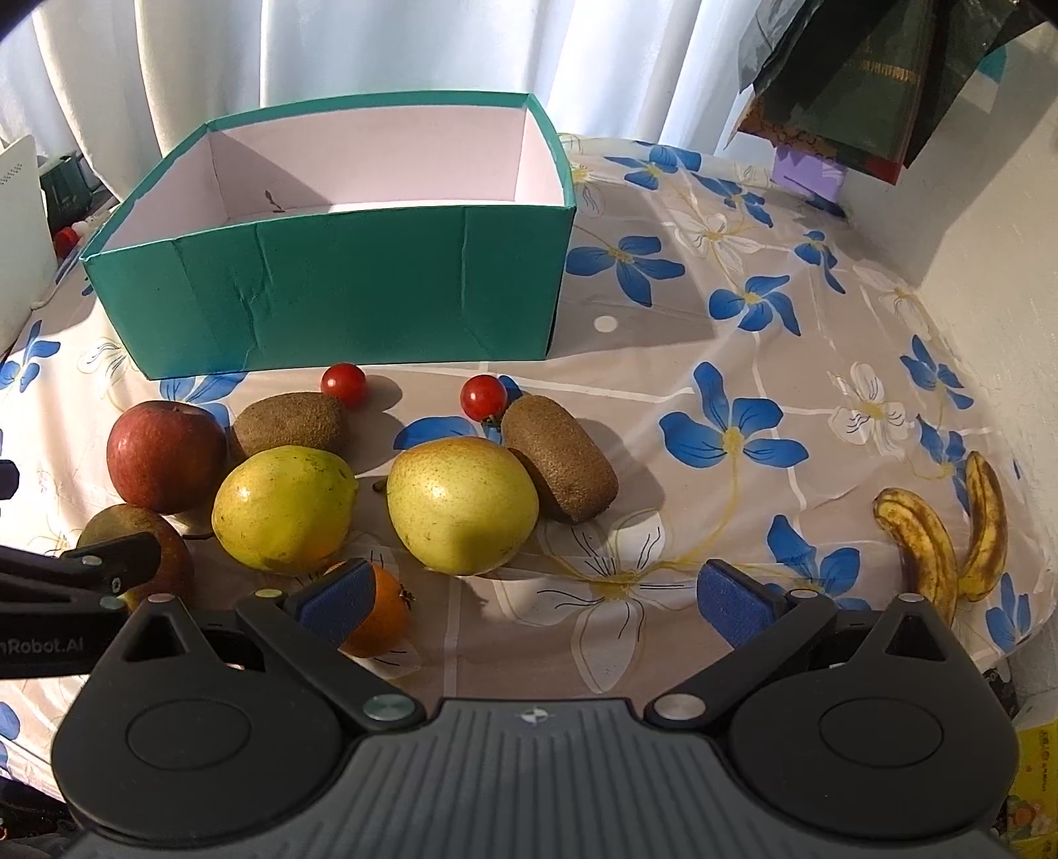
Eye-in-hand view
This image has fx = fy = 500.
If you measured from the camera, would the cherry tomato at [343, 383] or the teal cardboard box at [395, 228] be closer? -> teal cardboard box
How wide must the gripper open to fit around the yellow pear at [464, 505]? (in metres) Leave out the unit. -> 0.063
